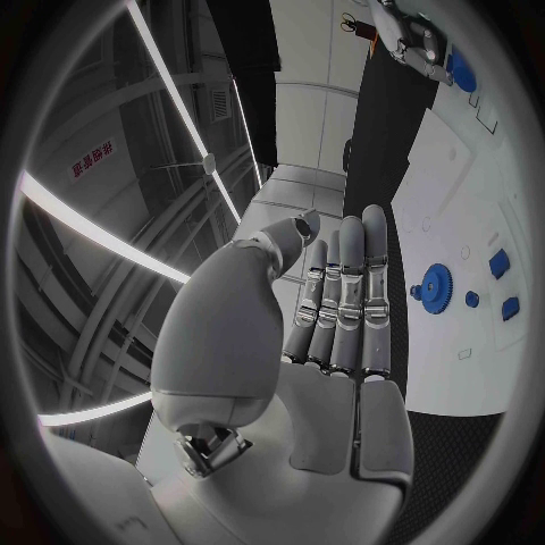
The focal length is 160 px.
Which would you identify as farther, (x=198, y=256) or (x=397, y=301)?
(x=198, y=256)

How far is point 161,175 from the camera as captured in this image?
75.76 inches

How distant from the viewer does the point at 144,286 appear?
4.943ft

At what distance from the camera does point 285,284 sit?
4.232ft

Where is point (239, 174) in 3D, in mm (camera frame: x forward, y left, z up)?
(3430, 883, 1922)

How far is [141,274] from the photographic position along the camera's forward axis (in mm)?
1441

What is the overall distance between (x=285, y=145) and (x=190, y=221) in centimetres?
167.0

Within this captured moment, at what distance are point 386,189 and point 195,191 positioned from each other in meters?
2.504

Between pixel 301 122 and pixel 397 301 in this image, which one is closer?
pixel 397 301

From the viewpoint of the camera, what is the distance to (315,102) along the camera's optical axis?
1257 mm

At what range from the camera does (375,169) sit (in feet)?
1.480

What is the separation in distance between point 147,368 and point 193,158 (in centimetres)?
295.9

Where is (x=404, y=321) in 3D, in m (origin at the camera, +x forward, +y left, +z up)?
(0.212, -0.231, -0.071)

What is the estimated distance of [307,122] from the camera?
146.7cm

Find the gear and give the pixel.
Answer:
[435,283]

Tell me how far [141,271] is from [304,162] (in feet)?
7.921

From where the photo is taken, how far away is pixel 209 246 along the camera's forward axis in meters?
2.991

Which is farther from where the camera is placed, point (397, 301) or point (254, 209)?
point (254, 209)
